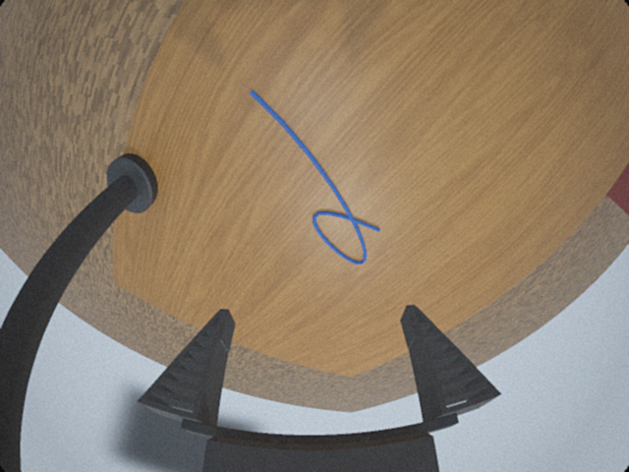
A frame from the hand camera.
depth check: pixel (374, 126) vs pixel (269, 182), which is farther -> pixel (269, 182)
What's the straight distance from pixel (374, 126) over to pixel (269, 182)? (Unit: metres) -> 0.140 metres
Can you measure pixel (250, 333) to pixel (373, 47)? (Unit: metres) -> 0.576 metres
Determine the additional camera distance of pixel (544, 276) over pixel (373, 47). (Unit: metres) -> 1.495 metres
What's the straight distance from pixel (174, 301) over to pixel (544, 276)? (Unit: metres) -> 2.984 metres
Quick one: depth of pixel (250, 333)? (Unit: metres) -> 0.522 metres
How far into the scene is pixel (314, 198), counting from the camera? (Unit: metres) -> 0.300 metres
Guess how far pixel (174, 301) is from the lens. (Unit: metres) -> 0.457 metres
